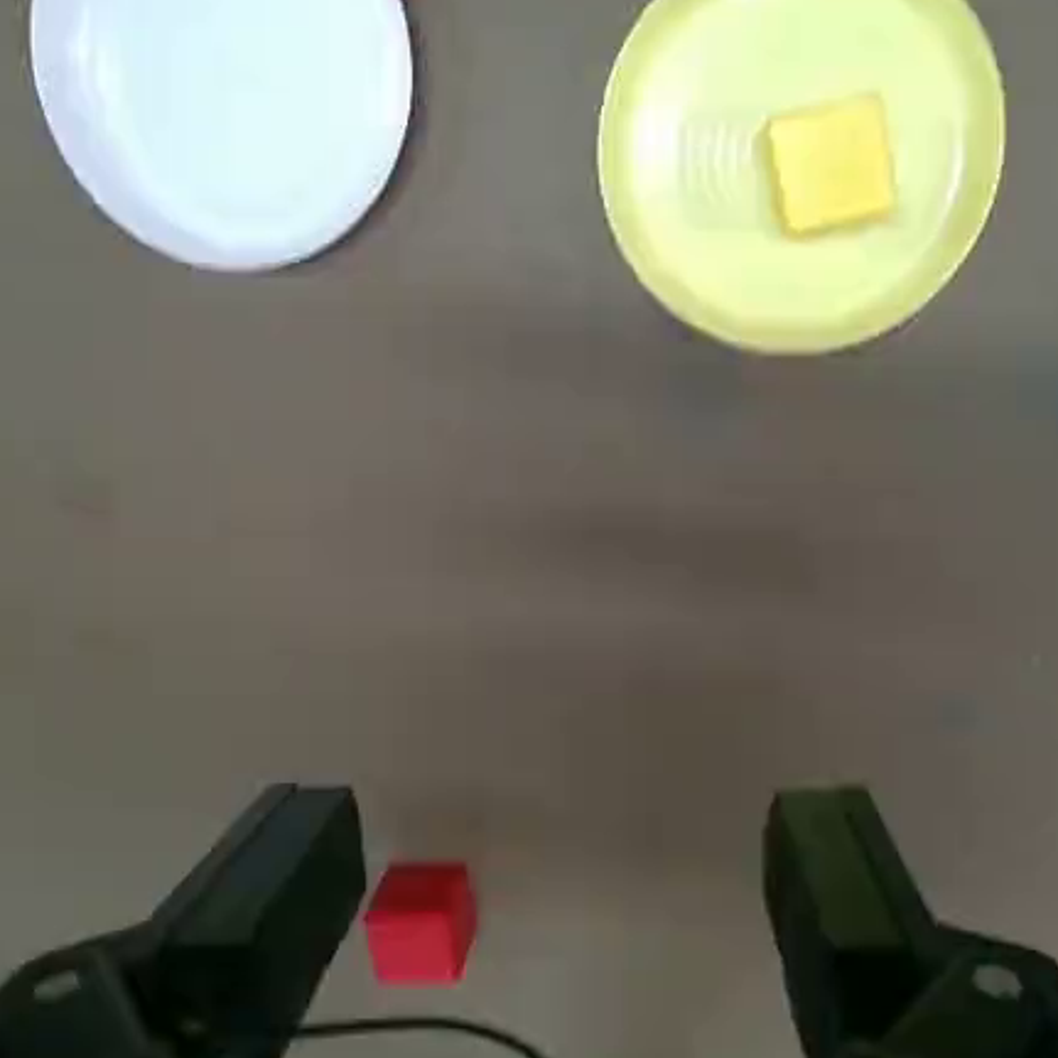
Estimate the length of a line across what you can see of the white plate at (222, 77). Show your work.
Physical size ≈ 18.4 cm
Edge pixels: (38, 90), (413, 90)
Size in the image = 413 - 38 = 375 px
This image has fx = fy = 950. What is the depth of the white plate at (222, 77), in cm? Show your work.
Depth = focal length × physical size / size in the image = 950 × 18.4 / 375 = 46.6 cm
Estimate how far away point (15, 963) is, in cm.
62.8
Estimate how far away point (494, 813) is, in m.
0.57
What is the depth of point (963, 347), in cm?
47.0
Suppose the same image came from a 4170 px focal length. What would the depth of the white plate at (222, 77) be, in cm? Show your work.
Depth = focal length × physical size / size in the image = 4170 × 18.4 / 375 = 204.6 cm
